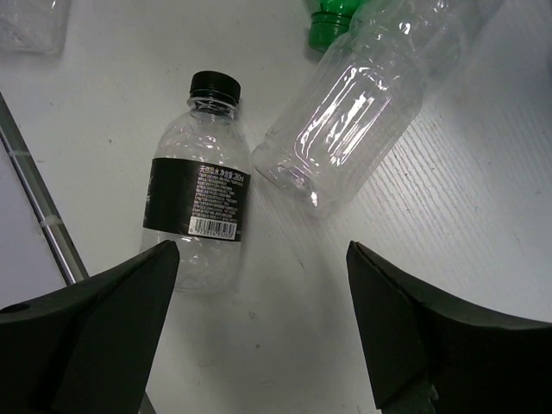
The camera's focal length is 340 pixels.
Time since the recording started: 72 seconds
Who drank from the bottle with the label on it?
The photo can't tell me who, if anyone, drank from it.

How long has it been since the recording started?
It has been 72 seconds since the recording started.

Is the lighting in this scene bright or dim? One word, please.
Dim

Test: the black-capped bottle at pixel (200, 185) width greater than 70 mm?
no

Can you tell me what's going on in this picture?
Clear plastic bottles lie on a pale surface, one with a black cap and black label, while two dark gripper fingers reach in from the bottom.

